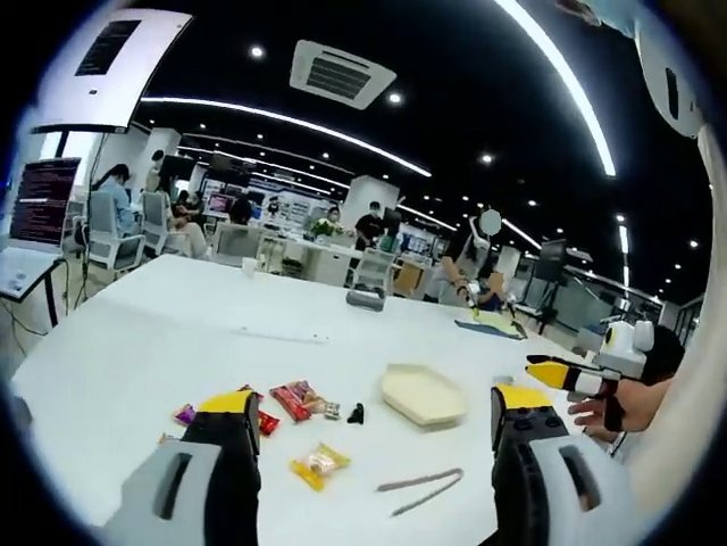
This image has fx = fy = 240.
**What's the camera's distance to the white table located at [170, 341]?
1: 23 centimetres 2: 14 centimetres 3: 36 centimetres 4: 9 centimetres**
3: 36 centimetres

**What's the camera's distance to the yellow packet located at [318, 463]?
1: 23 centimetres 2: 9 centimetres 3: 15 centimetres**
1: 23 centimetres

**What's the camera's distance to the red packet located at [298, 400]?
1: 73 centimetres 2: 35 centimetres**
2: 35 centimetres

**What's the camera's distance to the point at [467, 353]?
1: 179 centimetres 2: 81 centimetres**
2: 81 centimetres

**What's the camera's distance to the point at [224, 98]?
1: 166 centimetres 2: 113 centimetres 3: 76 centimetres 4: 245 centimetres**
4: 245 centimetres

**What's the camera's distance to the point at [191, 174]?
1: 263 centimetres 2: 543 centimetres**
1: 263 centimetres

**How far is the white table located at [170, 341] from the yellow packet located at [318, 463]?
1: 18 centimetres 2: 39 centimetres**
2: 39 centimetres

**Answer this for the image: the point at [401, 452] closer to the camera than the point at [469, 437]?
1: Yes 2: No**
1: Yes

